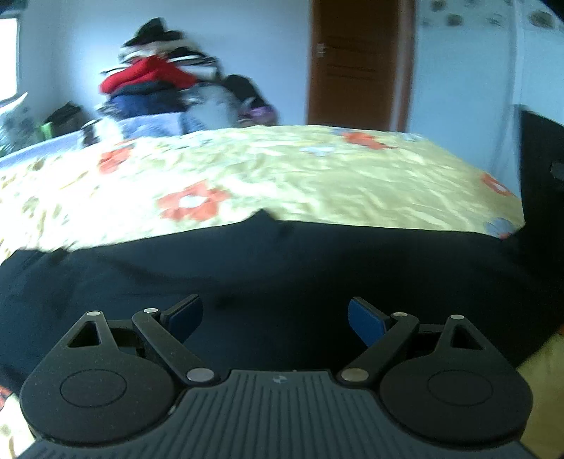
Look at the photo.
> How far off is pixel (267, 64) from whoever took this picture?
In camera coordinates, pixel (267, 64) has a depth of 2019 millimeters.
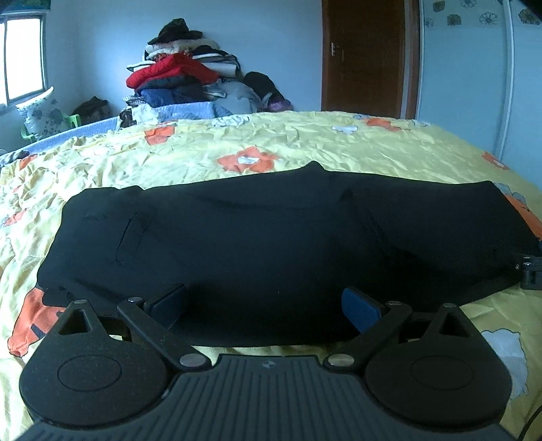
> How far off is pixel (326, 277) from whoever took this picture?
In camera coordinates, pixel (326, 277) has a depth of 173 millimeters.
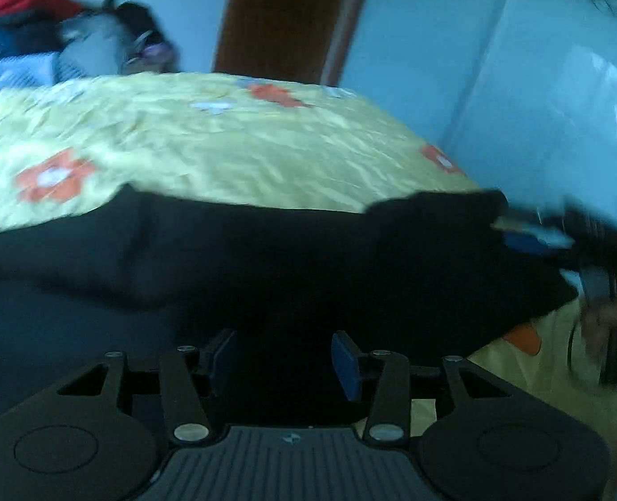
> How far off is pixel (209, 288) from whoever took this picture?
In camera coordinates, pixel (209, 288) has a depth of 218 millimeters.
